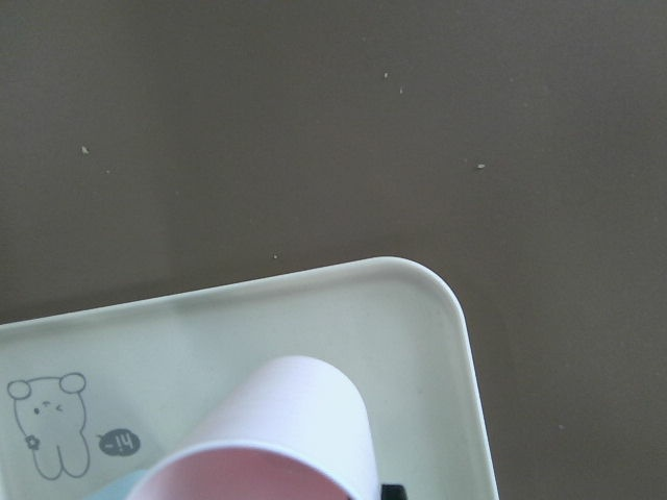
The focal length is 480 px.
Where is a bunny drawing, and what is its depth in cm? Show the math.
Pixel: (47, 427)
Endpoints: (45, 377), (59, 477)
Size in pixels = √((59 − 45)² + (477 − 377)²) = 101 px
Actual size ≈ 6.2 cm
Distance from the camera = focal length × actual size / size in pixels = 480 × 6.2 / 101 = 29.5 cm
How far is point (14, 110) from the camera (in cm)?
28.2
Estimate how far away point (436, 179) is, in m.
0.223
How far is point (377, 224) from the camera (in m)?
0.232
